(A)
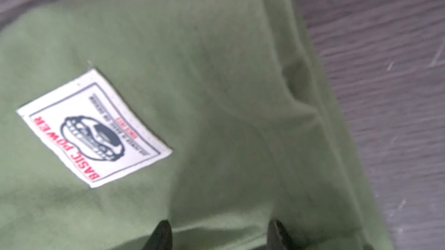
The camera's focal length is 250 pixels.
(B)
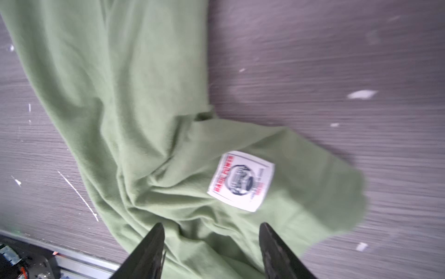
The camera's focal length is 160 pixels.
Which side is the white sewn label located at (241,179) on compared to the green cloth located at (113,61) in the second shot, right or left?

right

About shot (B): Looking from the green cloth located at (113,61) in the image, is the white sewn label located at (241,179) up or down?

down

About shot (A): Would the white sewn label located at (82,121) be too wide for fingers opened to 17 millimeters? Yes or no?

yes

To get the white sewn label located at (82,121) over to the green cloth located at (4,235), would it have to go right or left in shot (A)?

left

